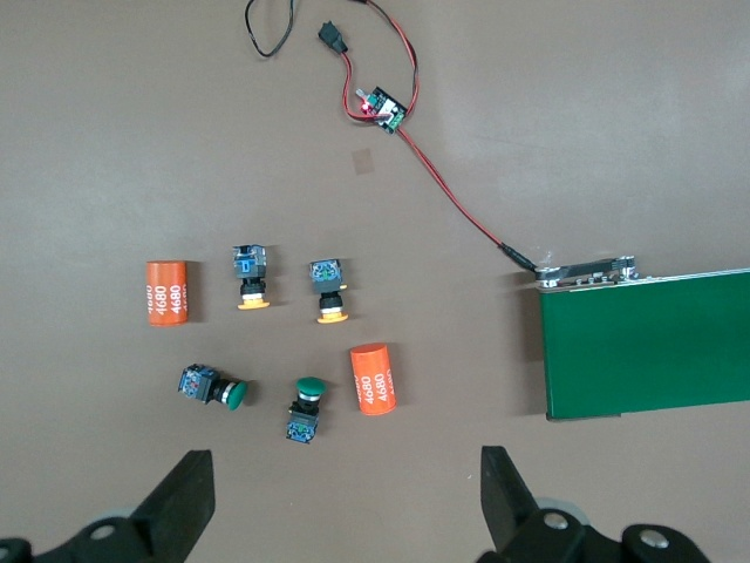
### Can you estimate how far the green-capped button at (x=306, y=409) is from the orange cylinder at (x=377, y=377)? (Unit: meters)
Estimated: 0.107 metres.

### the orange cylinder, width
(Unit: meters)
Just about 0.045 metres.

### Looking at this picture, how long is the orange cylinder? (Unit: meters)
Approximately 0.087 metres.

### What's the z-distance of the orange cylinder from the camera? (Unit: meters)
It's 0.557 metres away.

